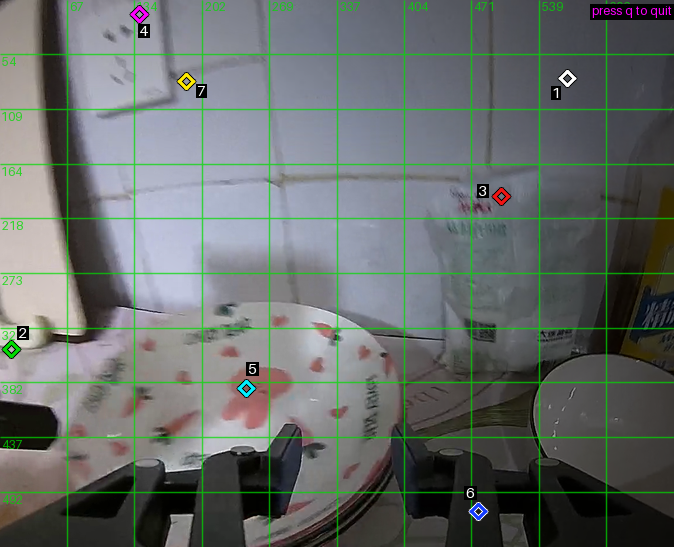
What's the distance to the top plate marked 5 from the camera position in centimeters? 27.9 cm
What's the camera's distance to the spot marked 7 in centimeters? 30.2 cm
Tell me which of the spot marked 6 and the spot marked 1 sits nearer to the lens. The spot marked 6
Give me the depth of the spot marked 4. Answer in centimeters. 27.3 cm
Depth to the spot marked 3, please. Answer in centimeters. 26.4 cm
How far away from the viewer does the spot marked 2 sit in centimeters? 37.9 cm
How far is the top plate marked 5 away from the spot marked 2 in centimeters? 31.6 cm
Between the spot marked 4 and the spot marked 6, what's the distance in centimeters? 37.0 cm
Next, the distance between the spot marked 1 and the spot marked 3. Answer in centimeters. 9.7 cm
